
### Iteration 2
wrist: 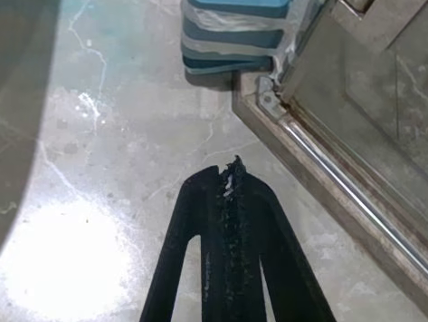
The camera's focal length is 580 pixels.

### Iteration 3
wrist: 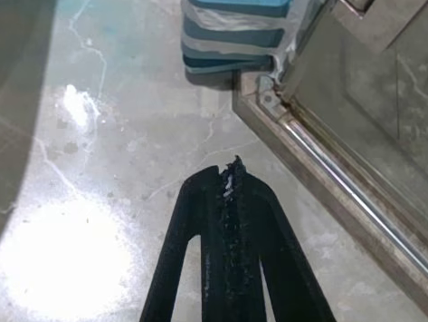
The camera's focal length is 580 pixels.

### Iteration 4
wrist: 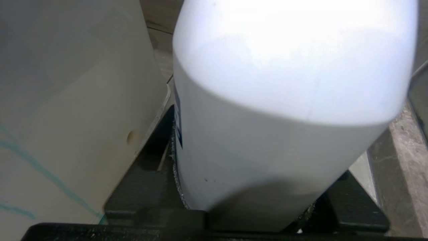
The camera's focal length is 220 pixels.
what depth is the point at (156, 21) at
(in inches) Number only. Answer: 20.2
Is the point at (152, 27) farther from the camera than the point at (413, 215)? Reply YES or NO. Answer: YES
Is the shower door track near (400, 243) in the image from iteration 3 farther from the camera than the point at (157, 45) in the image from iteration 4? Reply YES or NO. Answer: YES
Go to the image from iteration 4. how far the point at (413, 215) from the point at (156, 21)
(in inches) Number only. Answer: 22.3
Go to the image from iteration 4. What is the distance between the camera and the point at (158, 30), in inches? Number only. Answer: 20.7
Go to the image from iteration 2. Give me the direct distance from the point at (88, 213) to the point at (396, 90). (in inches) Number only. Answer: 13.6
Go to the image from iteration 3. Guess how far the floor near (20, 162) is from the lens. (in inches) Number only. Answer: 26.0
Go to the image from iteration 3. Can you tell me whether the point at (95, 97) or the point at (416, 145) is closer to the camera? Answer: point at (416, 145)
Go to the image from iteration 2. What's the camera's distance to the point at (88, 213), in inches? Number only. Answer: 25.7
